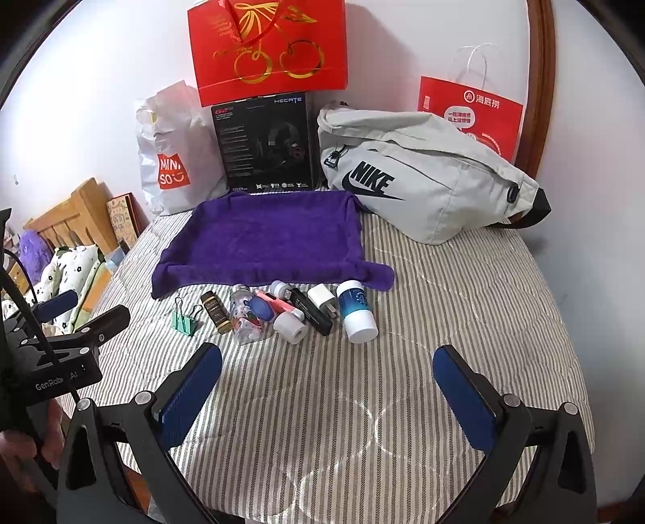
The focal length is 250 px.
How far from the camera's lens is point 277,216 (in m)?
0.462

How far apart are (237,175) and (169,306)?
34.0 cm

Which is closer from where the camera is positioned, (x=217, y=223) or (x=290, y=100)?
(x=290, y=100)

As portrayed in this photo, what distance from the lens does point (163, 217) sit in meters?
0.520

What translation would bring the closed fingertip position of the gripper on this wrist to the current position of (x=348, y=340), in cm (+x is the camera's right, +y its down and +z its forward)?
(2.3, 4.0, 14.8)

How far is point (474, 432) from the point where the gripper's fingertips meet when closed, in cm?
8.6

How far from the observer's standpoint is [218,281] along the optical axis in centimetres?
34.5

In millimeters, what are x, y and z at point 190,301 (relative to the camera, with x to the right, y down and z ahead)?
(-205, 42, 329)

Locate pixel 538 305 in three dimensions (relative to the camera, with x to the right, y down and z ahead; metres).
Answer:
(0.336, 0.051, 0.286)

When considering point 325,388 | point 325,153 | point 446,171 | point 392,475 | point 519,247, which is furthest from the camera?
point 325,153

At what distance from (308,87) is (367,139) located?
0.152 metres

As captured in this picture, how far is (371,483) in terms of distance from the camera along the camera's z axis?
16.4 cm

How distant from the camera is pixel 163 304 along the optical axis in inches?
12.85

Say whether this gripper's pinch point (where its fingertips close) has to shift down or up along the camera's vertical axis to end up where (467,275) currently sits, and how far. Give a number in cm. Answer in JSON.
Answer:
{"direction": "up", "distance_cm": 3.4}

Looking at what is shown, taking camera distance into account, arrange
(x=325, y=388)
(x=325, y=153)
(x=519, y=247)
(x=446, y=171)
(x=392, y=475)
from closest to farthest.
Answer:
(x=392, y=475) < (x=325, y=388) < (x=446, y=171) < (x=519, y=247) < (x=325, y=153)

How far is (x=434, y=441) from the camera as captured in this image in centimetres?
18.5

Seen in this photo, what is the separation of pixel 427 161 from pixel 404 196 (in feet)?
0.224

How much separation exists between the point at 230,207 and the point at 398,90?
0.450m

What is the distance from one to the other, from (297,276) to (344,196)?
20.4 centimetres

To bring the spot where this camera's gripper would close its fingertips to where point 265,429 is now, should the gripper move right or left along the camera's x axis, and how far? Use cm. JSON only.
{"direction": "left", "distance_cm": 6.3}

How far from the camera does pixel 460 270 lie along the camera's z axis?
0.347 meters

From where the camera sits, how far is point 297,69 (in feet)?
1.096

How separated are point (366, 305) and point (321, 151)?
0.370 metres

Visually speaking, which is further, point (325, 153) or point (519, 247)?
point (325, 153)

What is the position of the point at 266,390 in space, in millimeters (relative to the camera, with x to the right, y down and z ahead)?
(-65, 124, 236)

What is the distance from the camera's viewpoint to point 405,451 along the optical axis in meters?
0.183

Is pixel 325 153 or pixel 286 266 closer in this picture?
pixel 286 266
